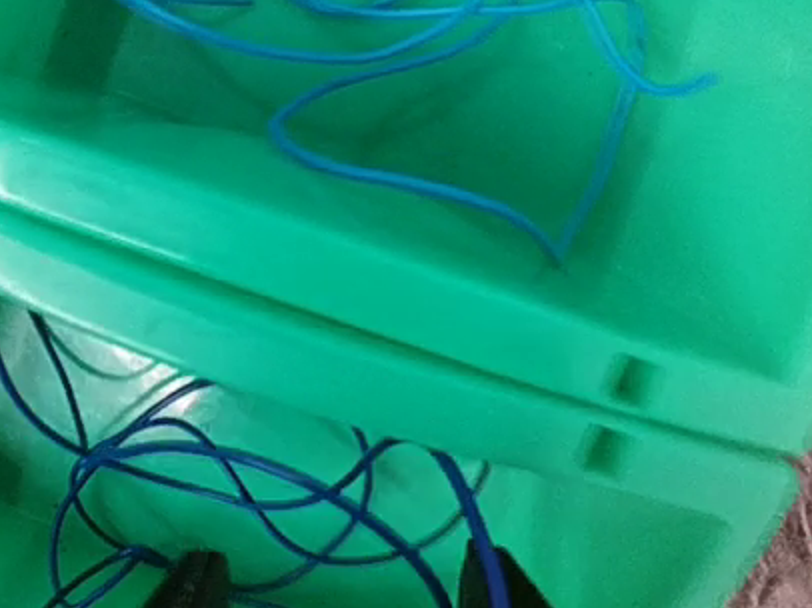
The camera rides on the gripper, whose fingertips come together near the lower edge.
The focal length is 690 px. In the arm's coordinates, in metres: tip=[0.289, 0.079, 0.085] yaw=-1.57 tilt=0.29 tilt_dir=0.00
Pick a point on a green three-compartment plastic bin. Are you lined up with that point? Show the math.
Green three-compartment plastic bin: at (73, 161)
Where the gripper would land: (344, 405)
Offset right in the image ≈ -0.031 m
Offset up in the image ≈ 0.063 m
Image right, in the arm's axes = (cos(yaw), sin(yaw)) = (cos(-1.57), sin(-1.57)) = (0.001, -1.000)
Image up, in the arm's axes = (-sin(yaw), cos(yaw)) = (1.000, 0.001)
Move = offset right × image right + offset up × image up = -0.031 × (0.001, -1.000) + 0.063 × (1.000, 0.001) = (0.063, 0.031) m
Target = tip + move = (0.289, 0.079) + (0.063, 0.031) = (0.352, 0.110) m
Length of the move = √(0.063² + 0.031²) = 0.070 m
Lined up (within 0.02 m)? 0.070 ≥ 0.02, so no
